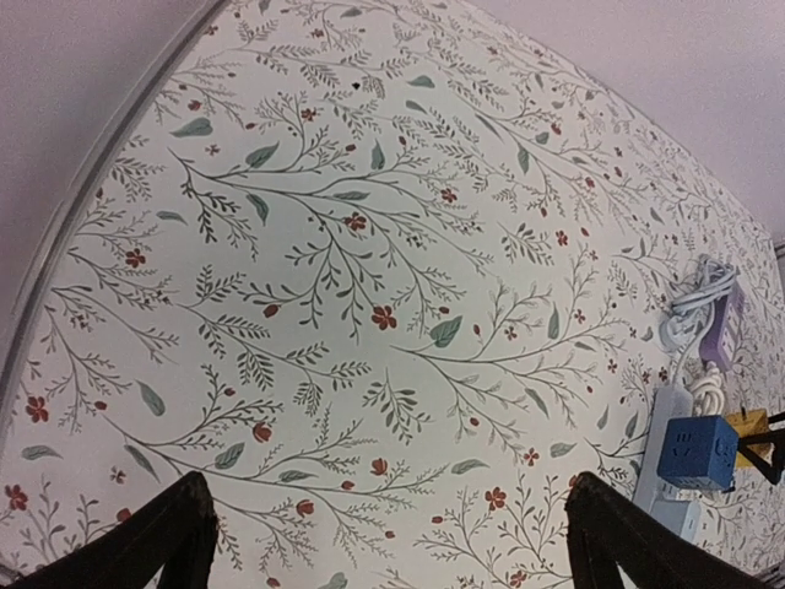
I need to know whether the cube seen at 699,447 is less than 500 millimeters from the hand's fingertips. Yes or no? Yes.
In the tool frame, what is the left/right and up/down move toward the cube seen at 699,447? Right by 277 millimeters; down by 161 millimeters.
